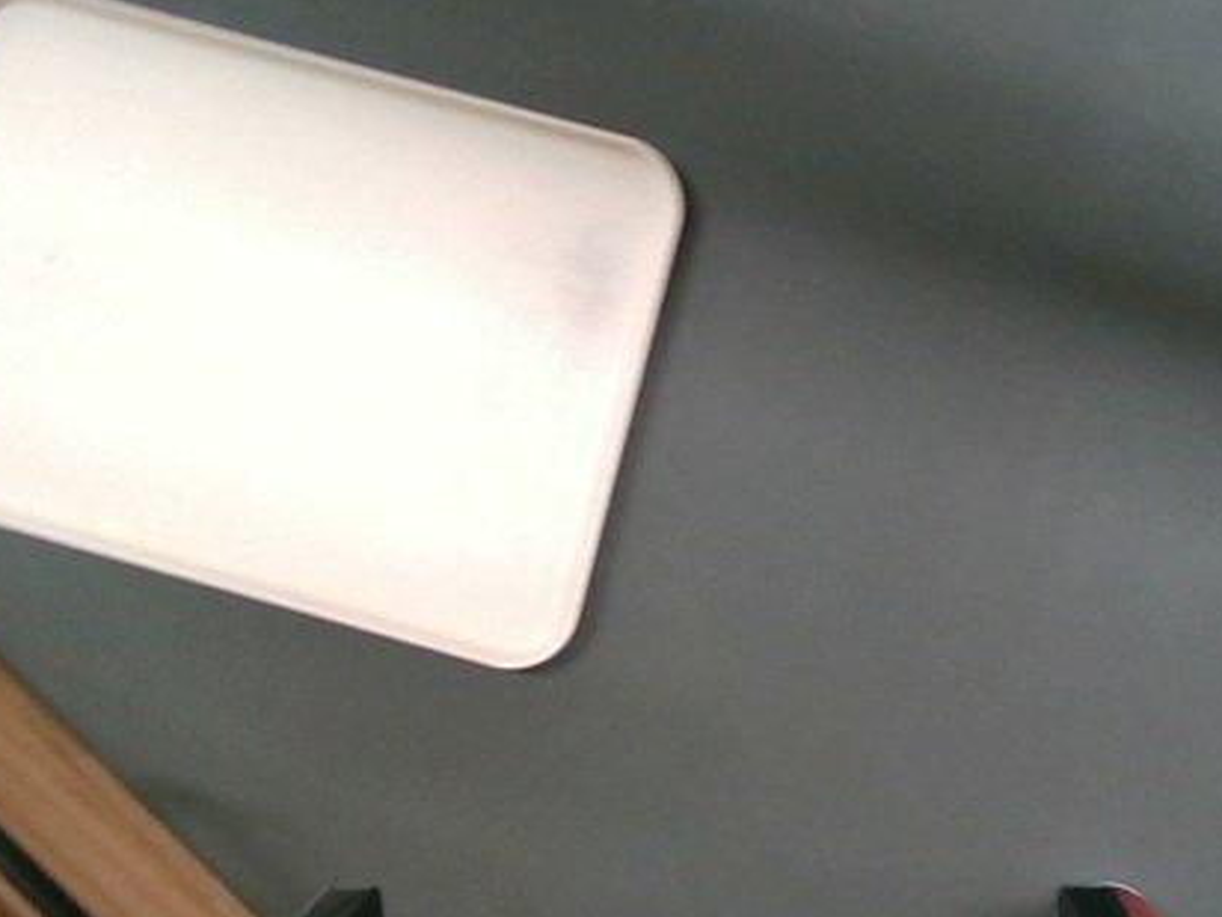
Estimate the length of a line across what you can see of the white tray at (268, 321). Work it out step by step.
Real size ≈ 27.0 cm
Edges: (190, 577), (328, 61)
Apparent size = √((328 - 190)² + (577 - 61)²) = 534 px
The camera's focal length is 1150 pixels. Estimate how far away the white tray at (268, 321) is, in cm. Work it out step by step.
Depth = focal length · real size / apparent size = 1150 · 27.0 / 534 = 58.1 cm
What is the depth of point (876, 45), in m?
0.547
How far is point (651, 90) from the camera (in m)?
0.554
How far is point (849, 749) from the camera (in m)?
0.579
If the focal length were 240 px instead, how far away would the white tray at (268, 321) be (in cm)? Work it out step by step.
Depth = focal length · real size / apparent size = 240 · 27.0 / 534 = 12.1 cm
